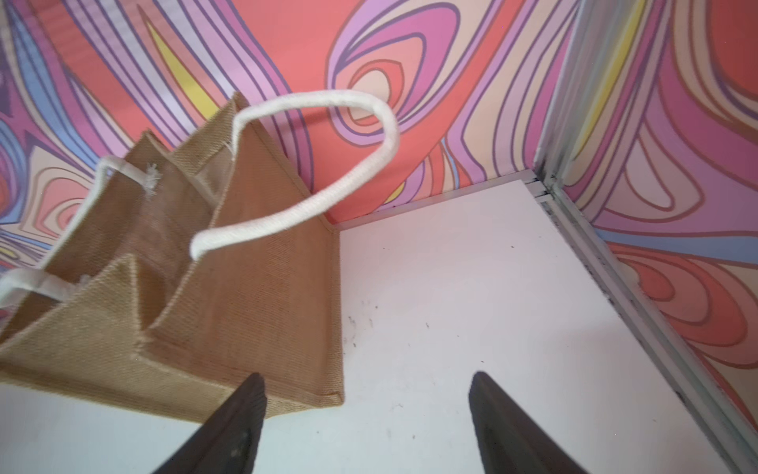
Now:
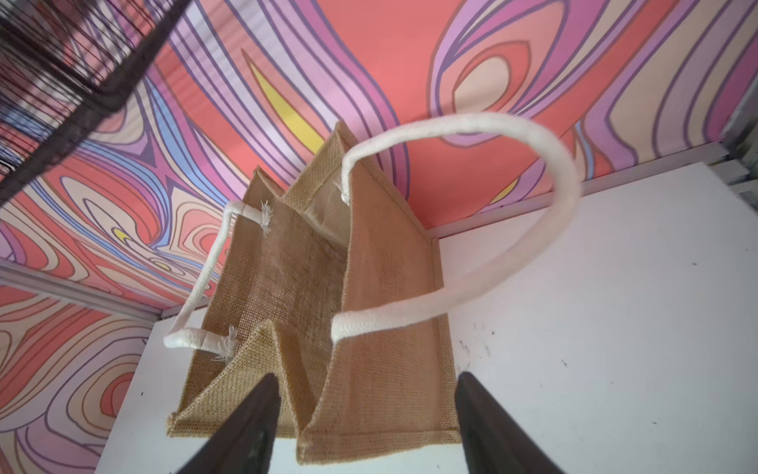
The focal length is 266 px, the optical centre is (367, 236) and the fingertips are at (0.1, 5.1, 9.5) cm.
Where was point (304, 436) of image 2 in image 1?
[144, 334]
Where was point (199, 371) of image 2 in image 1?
[31, 314]
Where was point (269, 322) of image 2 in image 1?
[130, 256]
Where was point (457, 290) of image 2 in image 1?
[308, 203]
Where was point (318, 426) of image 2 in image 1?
[164, 334]
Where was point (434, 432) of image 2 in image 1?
[315, 395]
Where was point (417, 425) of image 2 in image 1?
[292, 380]
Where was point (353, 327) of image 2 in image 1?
[211, 239]
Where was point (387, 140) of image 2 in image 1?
[274, 105]
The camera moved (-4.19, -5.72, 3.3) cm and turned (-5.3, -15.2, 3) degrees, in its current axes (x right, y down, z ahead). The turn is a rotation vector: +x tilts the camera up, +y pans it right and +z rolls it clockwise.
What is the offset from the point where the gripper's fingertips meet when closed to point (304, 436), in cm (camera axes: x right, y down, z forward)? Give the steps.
Match in image 1: (144, 334)
Lens distortion: small
Without the rotation = (144, 334) rotated by (5.3, 15.2, -3) degrees = (252, 302)
Shift in y = 302 − 436 = -134 px
Pixels from centre = 302 − 236 = 66 px
Depth = (focal length × move down − pixels from centre × move ahead) / shift = (266 × (-5.72) − 66 × 3.3) / (-134) = (-1521.52 − 217.8) / (-134) = -1739.32 / (-134) = 13.0 cm
Right of the camera ≈ -3.1 cm
Down from the camera ≈ 9.1 cm
Offset = (right, down, depth) − fingertips = (-3.1, 9.1, 13.0) − (0.1, 5.1, 9.5) = (-3.2, 4.0, 3.5) cm
Between the fingers? no
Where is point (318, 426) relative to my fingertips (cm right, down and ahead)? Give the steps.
Match in image 1: (164, 334)
Lens distortion: small
Without the rotation = (164, 334) rotated by (5.3, 15.2, -3) degrees = (266, 302)
Shift in y = 302 − 426 = -124 px
Pixels from centre = 302 − 236 = 66 px
Depth = (focal length × move down − pixels from centre × move ahead) / shift = (266 × (-5.72) − 66 × 3.3) / (-124) = (-1521.52 − 217.8) / (-124) = -1739.32 / (-124) = 14.0 cm
Right of the camera ≈ -2.6 cm
Down from the camera ≈ 9.3 cm
Offset = (right, down, depth) − fingertips = (-2.6, 9.3, 14.0) − (0.1, 5.1, 9.5) = (-2.7, 4.2, 4.5) cm
Between the fingers? no
